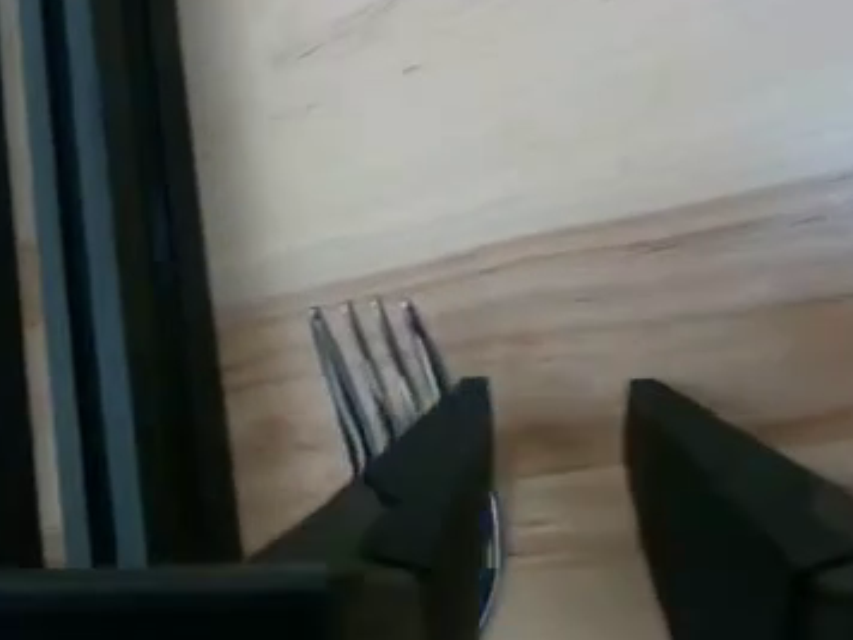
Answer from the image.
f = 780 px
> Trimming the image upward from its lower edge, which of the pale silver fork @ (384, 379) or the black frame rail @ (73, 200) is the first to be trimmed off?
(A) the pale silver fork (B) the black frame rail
(A) the pale silver fork
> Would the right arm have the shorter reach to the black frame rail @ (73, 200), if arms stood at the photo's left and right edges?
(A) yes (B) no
(B) no
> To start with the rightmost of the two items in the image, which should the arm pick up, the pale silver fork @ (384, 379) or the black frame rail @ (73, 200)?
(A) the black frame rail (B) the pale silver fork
(B) the pale silver fork
